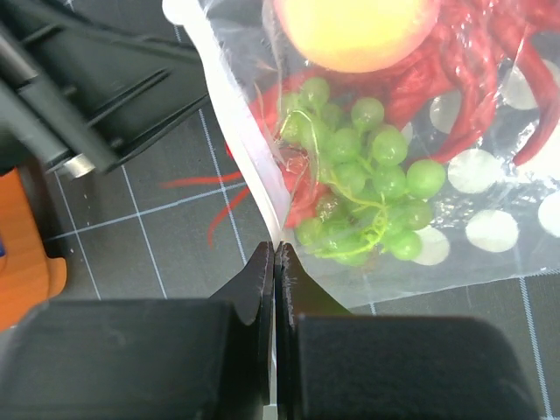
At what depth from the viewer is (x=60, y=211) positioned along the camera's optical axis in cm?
39.9

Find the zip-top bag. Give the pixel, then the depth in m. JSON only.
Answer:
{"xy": [477, 231], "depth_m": 0.228}

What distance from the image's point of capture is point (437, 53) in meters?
0.20

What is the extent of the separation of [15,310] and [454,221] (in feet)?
1.44

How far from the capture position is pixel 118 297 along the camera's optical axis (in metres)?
0.39

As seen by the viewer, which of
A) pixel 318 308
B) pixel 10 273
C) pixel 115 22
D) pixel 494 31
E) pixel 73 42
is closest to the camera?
pixel 318 308

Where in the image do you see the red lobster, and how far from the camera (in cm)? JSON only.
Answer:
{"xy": [472, 52], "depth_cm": 19.9}

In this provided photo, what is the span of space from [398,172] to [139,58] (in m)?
0.16

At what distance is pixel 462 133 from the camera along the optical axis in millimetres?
214

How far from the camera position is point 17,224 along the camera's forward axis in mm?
366

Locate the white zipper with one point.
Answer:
(232, 131)

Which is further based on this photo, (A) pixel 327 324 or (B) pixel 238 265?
(B) pixel 238 265

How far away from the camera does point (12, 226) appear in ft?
1.19

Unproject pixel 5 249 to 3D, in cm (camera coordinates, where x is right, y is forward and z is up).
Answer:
(-28.4, 35.0, -4.1)

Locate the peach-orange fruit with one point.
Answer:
(354, 26)

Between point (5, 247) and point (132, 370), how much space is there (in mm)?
421

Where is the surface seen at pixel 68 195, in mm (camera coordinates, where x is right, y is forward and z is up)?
(-243, 388, 16)

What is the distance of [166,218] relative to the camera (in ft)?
1.11

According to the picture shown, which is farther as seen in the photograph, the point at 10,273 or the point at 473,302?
the point at 10,273

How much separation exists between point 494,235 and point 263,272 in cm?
19.0

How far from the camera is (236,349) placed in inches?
1.68
